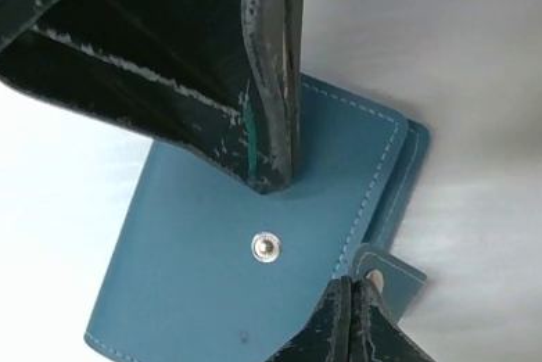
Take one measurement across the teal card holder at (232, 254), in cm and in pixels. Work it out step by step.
Physical span ≈ 7.2 cm
Opposite edges: (133, 194), (354, 274)
Span in pixels = √((354 - 133)² + (274 - 194)²) = 235 px
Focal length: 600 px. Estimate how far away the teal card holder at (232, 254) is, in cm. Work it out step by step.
Distance from the camera = focal length × physical span / span in pixels = 600 × 7.2 / 235 = 18.4 cm
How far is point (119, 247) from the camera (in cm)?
18.5
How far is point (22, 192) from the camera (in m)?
0.205
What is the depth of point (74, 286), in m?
0.206
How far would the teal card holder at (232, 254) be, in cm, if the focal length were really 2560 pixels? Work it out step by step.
Distance from the camera = focal length × physical span / span in pixels = 2560 × 7.2 / 235 = 78.4 cm
